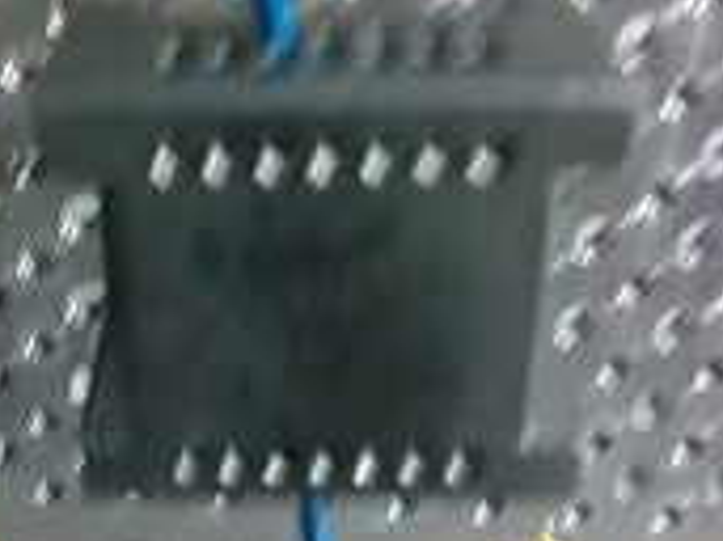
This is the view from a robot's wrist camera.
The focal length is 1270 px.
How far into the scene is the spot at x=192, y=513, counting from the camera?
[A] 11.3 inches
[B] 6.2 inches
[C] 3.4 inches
[A]
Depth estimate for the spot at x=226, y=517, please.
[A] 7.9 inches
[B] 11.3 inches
[B]
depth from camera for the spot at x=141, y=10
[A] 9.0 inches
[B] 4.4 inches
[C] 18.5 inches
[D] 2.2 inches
[A]
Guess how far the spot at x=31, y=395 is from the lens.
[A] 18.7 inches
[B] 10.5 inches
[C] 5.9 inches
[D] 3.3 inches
[B]
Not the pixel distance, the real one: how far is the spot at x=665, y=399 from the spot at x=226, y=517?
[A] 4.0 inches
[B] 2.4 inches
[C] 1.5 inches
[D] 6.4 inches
[A]
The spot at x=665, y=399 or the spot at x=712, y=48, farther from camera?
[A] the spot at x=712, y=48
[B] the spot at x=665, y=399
[B]
